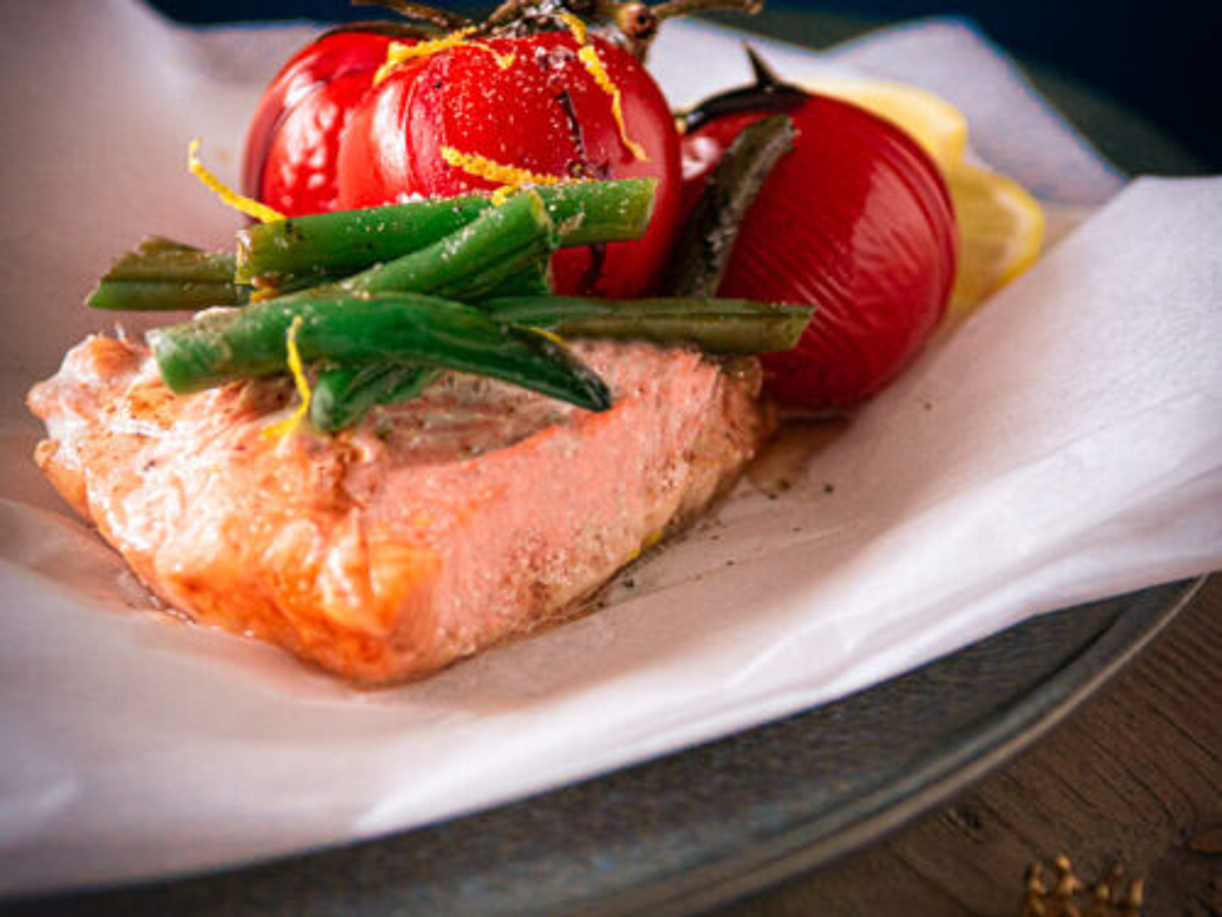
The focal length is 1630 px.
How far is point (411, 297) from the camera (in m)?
0.213
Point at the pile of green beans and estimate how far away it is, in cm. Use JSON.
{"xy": [431, 297], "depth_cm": 21.5}
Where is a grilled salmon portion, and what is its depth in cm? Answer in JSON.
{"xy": [389, 500], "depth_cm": 21.7}
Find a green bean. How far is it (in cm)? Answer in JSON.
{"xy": [370, 343], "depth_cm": 21.1}
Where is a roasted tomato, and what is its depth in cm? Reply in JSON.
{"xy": [521, 138], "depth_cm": 24.1}
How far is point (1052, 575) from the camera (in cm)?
21.5
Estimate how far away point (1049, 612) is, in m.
0.220
